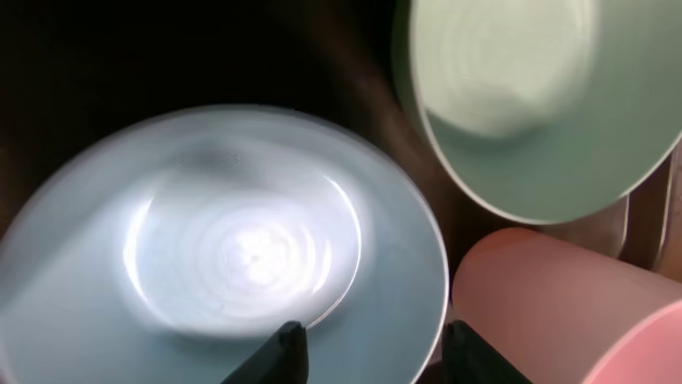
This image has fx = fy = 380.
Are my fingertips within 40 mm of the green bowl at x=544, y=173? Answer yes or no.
No.
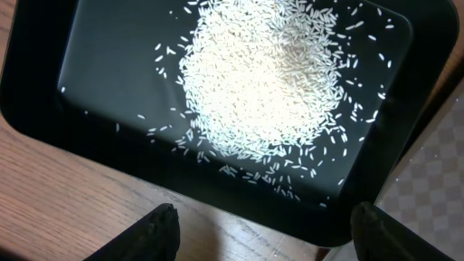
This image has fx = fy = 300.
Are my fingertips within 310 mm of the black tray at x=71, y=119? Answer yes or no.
Yes.
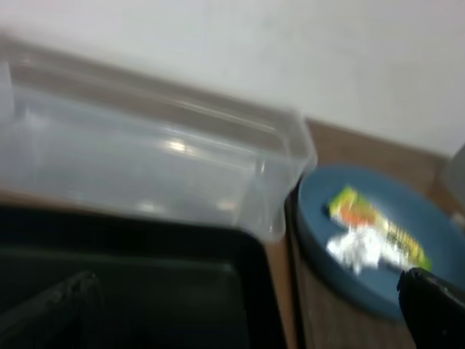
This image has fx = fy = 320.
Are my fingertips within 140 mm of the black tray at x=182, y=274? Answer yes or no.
No.
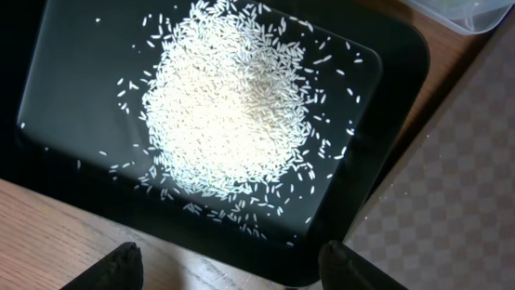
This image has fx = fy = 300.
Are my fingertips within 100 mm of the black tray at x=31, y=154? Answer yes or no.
No.
